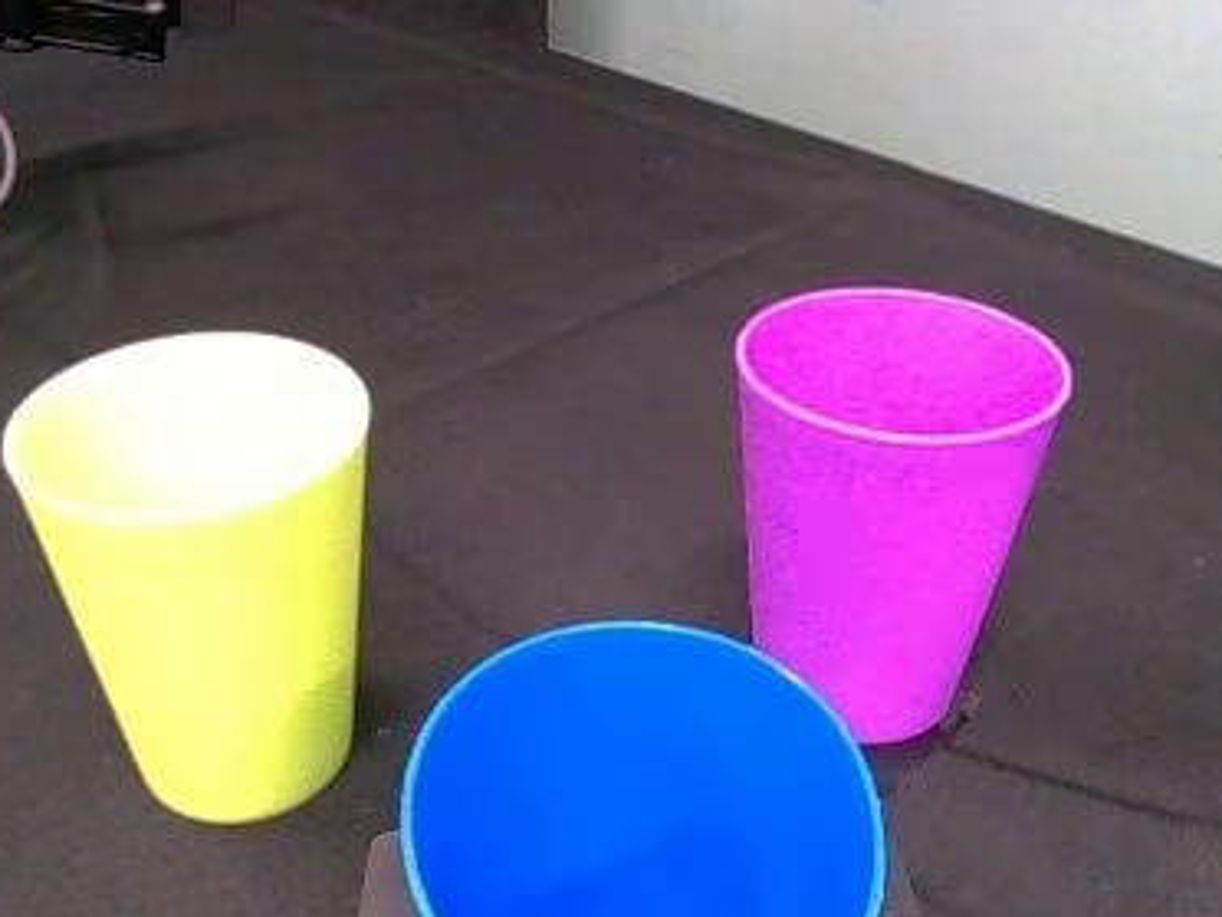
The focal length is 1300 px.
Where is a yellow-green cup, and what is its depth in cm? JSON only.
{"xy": [192, 563], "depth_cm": 20.9}
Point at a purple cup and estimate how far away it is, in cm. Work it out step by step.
Location: (901, 494)
Edge pixels: (744, 455), (1005, 555)
Span in the image = √((1005 - 744)² + (555 - 455)²) = 280 px
True span ≈ 5.3 cm
Distance = focal length × true span / span in the image = 1300 × 5.3 / 280 = 24.6 cm
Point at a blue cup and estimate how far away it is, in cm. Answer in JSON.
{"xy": [642, 892], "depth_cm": 18.7}
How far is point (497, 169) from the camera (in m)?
0.56
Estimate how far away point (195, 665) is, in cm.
22.4
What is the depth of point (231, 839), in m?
0.25
